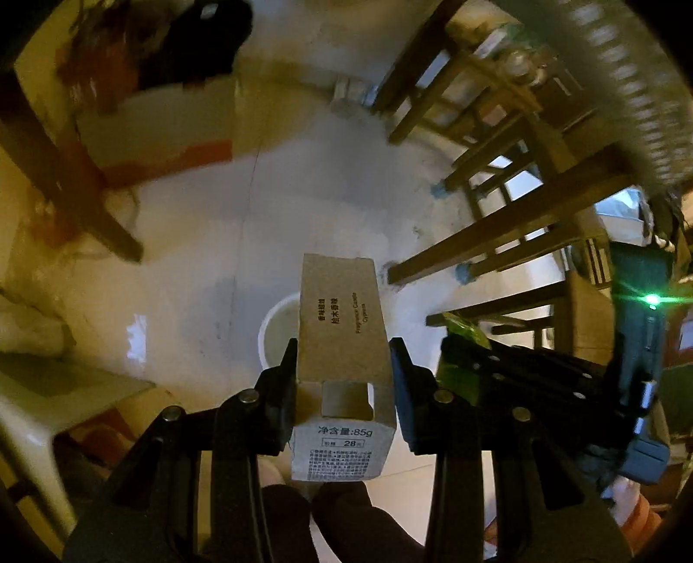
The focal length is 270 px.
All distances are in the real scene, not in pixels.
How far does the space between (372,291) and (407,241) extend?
664mm

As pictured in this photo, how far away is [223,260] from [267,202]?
18.7cm

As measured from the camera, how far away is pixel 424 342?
0.702m

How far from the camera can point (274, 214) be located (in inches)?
25.26

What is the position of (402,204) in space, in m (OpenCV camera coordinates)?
(0.171, -0.231, 0.788)

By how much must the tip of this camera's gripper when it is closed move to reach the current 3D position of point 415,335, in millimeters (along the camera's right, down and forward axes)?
(186, 119, 567)

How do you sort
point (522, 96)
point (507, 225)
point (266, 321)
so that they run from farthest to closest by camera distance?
point (522, 96), point (266, 321), point (507, 225)

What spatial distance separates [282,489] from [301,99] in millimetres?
1131

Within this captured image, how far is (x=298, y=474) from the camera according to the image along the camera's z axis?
91 mm

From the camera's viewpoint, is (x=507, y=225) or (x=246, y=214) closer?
(x=507, y=225)

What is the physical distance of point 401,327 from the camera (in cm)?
68.9

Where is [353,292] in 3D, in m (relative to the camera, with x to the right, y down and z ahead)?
(0.003, 0.007, 0.128)

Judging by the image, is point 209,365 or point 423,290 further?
point 423,290

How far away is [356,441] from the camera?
87 mm

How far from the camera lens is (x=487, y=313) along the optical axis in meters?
0.510

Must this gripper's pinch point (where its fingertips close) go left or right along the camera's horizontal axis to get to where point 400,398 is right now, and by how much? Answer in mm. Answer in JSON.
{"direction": "right", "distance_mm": 20}

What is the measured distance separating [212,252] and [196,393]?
0.328 metres

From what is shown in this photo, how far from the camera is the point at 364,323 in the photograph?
115mm

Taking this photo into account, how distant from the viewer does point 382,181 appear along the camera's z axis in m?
0.786

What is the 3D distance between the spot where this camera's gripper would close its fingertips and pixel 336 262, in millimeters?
45

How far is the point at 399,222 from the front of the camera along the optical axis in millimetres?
767

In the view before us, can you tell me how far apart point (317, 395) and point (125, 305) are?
0.628m

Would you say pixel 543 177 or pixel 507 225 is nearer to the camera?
pixel 507 225

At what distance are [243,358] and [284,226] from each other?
1.090 feet

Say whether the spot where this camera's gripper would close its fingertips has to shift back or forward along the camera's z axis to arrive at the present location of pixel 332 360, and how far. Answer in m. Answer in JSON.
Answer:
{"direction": "back", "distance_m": 0.033}

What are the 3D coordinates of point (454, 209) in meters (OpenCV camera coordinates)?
(0.381, -0.249, 0.870)

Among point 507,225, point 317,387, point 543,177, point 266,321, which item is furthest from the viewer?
point 543,177
